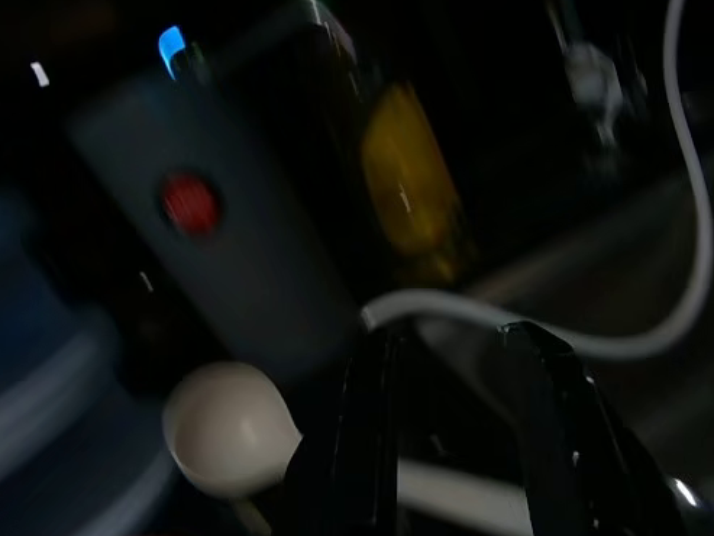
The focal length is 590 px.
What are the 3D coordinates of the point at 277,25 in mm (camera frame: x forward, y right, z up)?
(348, -46, 143)

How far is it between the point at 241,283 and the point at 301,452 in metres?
0.350

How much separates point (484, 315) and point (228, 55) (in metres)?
0.265

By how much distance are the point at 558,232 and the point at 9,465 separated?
0.420 m

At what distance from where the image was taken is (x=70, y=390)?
1.148 feet

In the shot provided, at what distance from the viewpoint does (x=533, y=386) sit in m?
0.086

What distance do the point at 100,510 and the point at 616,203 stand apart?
45.8 centimetres

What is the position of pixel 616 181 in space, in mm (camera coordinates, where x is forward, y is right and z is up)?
(515, 235, 78)

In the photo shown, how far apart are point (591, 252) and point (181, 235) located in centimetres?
32.9

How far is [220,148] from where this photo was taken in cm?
39.4

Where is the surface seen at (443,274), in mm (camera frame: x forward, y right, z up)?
(511, 77, -6)

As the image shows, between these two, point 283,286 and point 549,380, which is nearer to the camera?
point 549,380

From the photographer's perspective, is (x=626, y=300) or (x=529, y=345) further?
(x=626, y=300)

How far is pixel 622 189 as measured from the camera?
0.507 metres

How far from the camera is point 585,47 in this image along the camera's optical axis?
0.504m

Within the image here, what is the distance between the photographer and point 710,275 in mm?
474

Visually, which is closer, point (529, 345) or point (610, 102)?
point (529, 345)

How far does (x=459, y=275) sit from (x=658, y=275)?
0.577 feet

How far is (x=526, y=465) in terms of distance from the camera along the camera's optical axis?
0.084 m

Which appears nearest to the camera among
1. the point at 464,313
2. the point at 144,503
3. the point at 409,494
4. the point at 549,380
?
the point at 549,380

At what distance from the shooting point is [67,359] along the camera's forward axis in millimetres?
359

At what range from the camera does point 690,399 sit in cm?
50.1

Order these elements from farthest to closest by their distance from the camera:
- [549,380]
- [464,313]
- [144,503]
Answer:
[464,313] > [144,503] > [549,380]
